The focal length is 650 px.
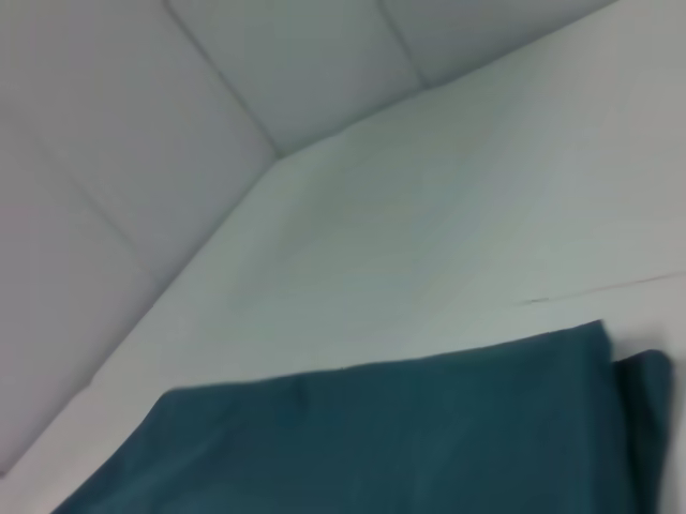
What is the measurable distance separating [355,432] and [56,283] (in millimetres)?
654

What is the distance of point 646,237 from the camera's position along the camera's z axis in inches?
17.80

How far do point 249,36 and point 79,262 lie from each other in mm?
479

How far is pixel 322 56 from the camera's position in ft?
3.59

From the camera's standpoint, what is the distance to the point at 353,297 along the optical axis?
2.121 ft

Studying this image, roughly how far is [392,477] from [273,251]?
521 mm

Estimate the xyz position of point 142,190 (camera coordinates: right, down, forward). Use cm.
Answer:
(-34.4, -11.6, 108.3)

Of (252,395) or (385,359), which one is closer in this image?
(385,359)

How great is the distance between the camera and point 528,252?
52.5cm

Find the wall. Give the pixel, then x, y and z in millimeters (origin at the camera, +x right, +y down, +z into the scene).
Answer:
[139,129], at (-351, -219, 1096)

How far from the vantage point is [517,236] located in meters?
0.55

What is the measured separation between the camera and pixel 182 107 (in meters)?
1.16

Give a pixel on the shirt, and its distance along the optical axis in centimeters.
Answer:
(375,428), 46.7 centimeters

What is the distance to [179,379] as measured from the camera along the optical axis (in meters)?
0.76

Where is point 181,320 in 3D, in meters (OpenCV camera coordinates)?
(-0.233, 0.085, 0.906)

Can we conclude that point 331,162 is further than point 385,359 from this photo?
Yes

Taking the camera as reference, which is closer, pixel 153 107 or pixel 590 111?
pixel 590 111

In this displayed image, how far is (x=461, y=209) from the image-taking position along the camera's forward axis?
0.65 meters

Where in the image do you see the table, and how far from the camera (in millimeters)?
(450, 214), 658 millimeters

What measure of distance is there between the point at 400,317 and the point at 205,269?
21.33 inches
